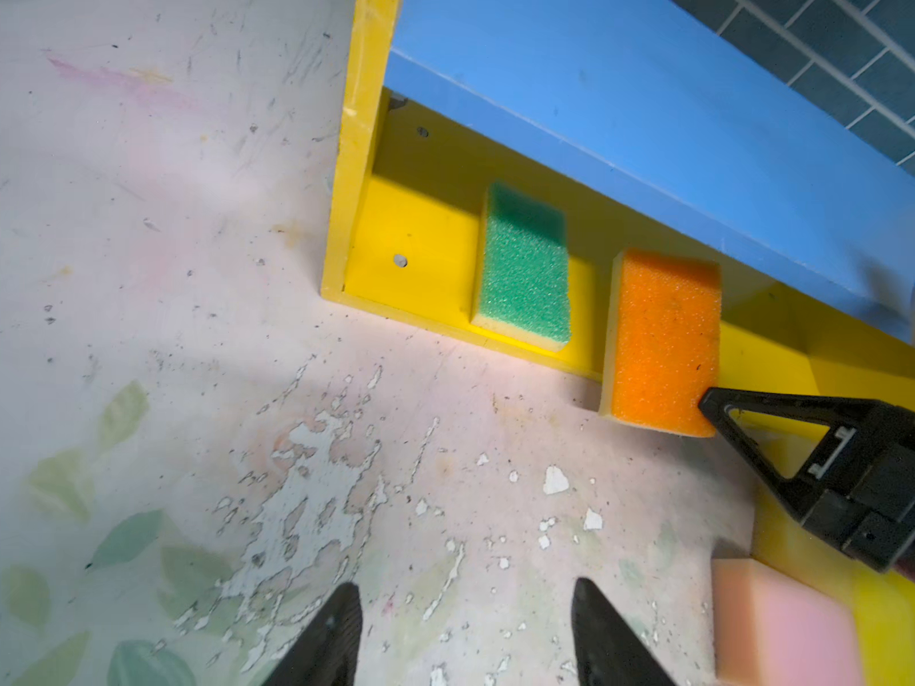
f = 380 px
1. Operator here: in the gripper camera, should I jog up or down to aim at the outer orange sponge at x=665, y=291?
up
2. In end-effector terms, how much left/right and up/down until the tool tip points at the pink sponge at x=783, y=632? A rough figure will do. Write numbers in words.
eight inches to the right; six inches down
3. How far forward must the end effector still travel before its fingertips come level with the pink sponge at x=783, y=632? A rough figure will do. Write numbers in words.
four inches
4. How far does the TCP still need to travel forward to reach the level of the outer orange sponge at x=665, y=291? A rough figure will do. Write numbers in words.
seven inches
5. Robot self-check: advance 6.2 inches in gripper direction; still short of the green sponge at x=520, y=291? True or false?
true
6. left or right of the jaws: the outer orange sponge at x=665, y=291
right
